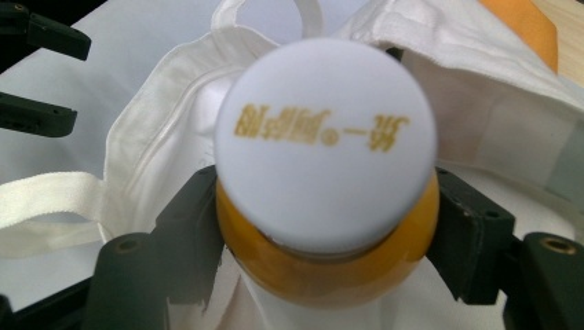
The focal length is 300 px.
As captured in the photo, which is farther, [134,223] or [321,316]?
[134,223]

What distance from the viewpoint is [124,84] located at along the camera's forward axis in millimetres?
309

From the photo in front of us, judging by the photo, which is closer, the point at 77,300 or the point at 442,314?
the point at 77,300

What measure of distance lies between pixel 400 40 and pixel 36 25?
0.269 meters

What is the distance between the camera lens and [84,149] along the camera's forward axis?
0.955 feet

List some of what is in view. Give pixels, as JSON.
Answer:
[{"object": "orange bottle", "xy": [324, 261]}, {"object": "white cap", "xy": [325, 140]}]

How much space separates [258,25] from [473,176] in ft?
0.825

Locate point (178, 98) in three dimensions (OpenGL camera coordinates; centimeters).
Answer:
(-8.1, 4.8, -21.5)

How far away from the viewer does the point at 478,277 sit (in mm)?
70

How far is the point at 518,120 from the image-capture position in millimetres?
143

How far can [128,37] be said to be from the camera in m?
0.328

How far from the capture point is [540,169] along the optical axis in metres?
0.135

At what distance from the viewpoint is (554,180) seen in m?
0.132

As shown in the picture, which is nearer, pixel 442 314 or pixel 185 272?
pixel 185 272

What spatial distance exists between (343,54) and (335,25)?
25.9 centimetres

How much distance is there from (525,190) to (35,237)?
27.7cm

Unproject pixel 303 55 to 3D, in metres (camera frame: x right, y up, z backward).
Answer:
(0.003, 0.023, -0.063)

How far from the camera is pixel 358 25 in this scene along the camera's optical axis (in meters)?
0.114
